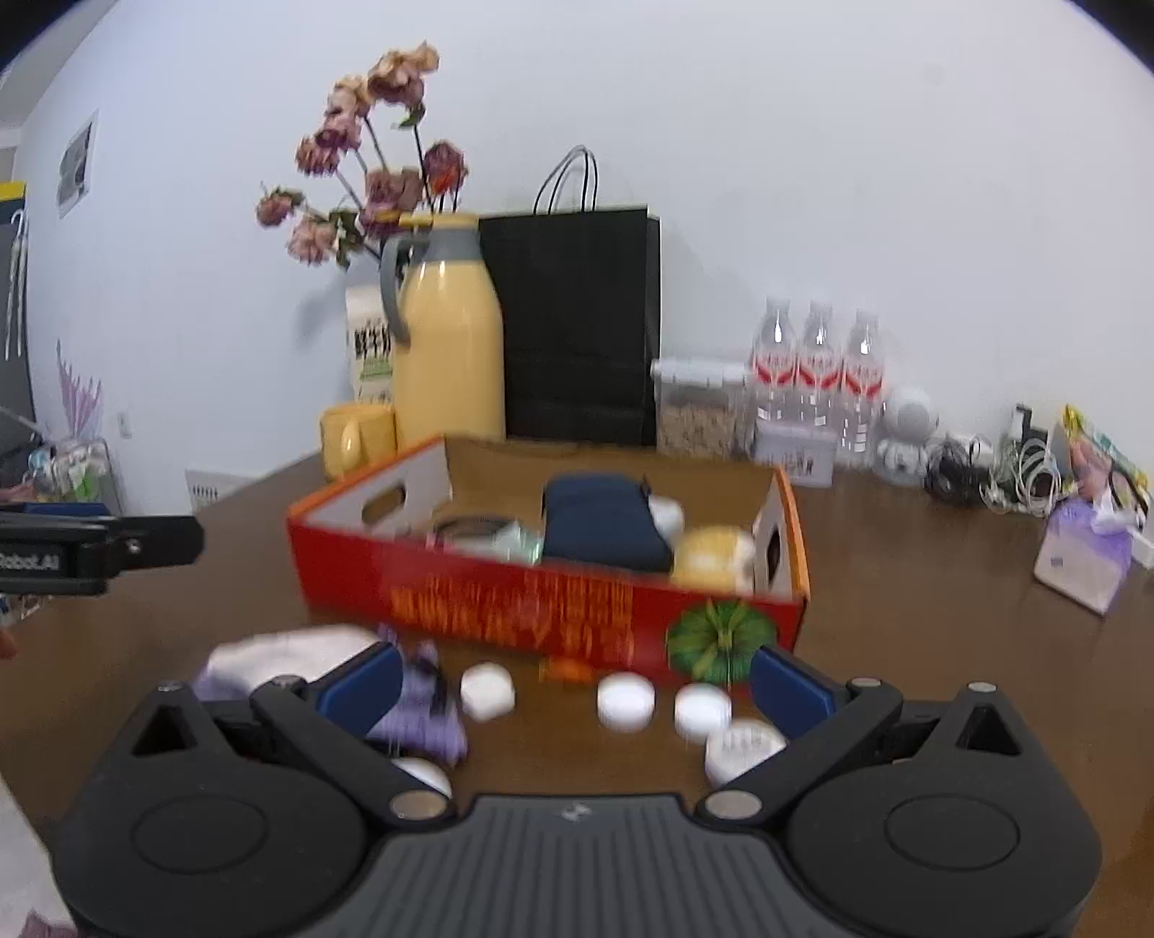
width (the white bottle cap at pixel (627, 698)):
3.0 cm
